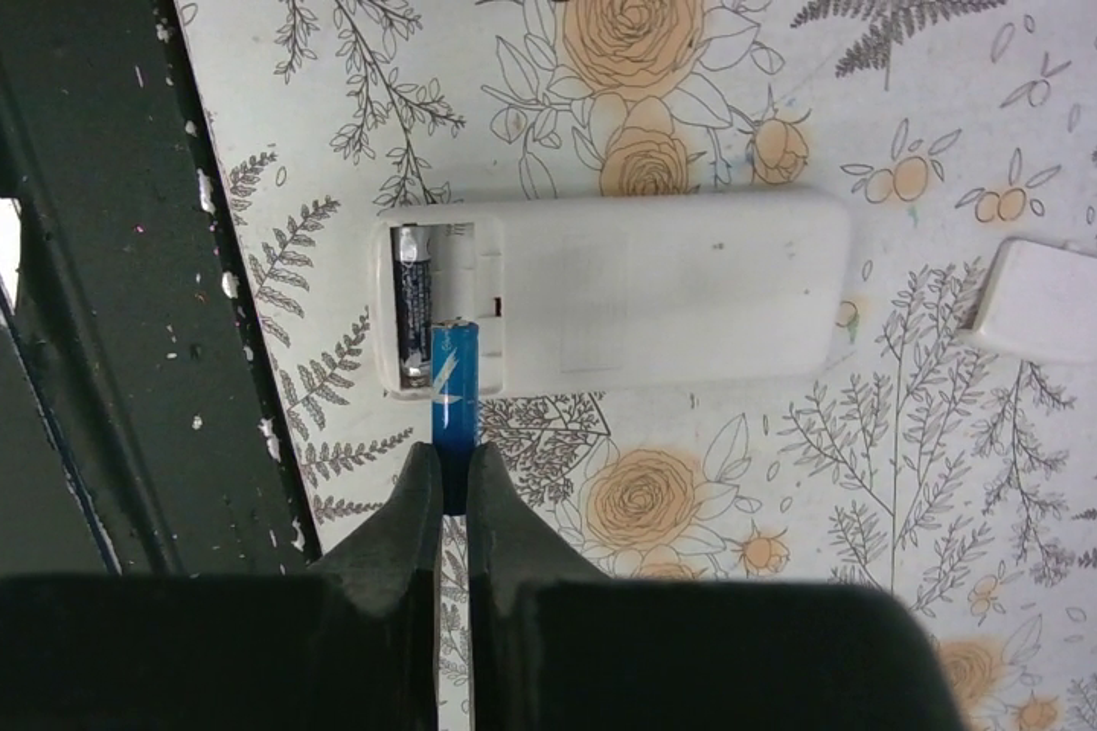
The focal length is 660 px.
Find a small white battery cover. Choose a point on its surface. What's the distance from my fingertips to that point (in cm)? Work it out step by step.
Where the fingertips would meet: at (456, 454), depth ~ 14.9 cm
Small white battery cover: at (1039, 305), depth ~ 20.7 cm
Forward = object depth - fingertip depth = 20.7 - 14.9 = 5.8 cm
Right of the fingertips ~ 18.5 cm
Down from the fingertips ~ -4.0 cm
Distance = sqrt(forward**2 + right**2 + down**2) = sqrt(5.8**2 + 18.5**2 + (-4.0)**2) = 19.8 cm
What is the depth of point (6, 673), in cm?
3.1
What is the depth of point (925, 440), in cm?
22.8
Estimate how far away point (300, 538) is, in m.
0.21
